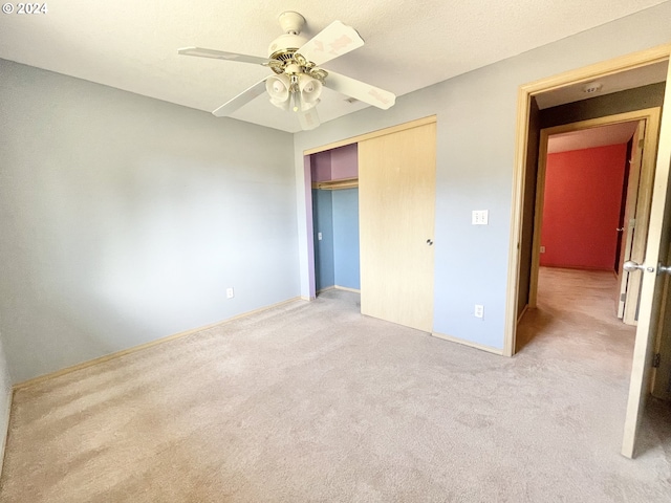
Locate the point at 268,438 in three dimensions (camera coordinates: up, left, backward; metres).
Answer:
(-1.03, 0.37, -1.51)

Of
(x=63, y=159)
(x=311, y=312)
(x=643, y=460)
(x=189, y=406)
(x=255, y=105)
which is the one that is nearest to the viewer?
(x=643, y=460)

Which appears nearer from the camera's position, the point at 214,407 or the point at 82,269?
the point at 214,407

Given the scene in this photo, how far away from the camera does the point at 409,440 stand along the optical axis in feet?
4.81

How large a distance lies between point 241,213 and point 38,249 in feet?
5.59

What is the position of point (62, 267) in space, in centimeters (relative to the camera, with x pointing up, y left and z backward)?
(-13, 215, -215)

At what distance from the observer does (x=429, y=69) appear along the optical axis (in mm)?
2180

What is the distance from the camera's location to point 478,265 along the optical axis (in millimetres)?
2367

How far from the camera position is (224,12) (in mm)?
1497

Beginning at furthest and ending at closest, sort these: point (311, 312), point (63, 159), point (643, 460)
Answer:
point (311, 312) → point (63, 159) → point (643, 460)

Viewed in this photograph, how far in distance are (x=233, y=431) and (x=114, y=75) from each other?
2.71 m

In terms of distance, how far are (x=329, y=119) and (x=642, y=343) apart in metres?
3.23

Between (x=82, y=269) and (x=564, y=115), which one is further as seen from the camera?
(x=564, y=115)

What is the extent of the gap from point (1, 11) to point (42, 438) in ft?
7.63

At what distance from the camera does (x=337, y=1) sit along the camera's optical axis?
1437 mm

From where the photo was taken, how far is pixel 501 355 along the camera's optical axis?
2.31m

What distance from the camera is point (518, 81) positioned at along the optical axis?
2.03 m

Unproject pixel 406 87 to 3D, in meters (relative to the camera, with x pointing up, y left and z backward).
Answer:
(1.49, -0.64, -2.49)

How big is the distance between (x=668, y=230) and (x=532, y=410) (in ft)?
4.04

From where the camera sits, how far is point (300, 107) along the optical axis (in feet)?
5.55

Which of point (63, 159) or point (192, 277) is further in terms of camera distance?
point (192, 277)

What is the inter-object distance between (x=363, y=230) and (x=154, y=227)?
7.10ft

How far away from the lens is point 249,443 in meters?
1.48
